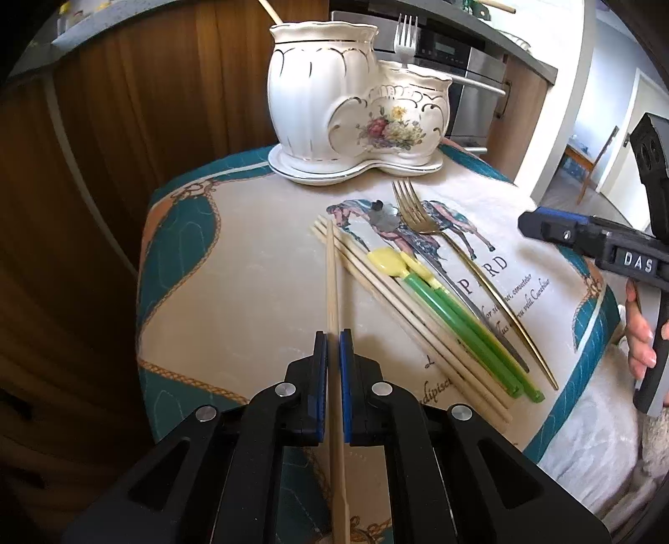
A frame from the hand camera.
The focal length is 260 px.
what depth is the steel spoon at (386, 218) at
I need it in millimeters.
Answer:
205 mm
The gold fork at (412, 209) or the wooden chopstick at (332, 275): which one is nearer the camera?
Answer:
the wooden chopstick
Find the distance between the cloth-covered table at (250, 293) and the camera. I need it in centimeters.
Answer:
15.7 cm
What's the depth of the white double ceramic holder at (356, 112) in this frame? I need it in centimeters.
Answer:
16.6 cm
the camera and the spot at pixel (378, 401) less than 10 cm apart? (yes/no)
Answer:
yes
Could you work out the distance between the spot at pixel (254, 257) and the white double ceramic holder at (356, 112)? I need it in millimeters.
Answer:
132 mm
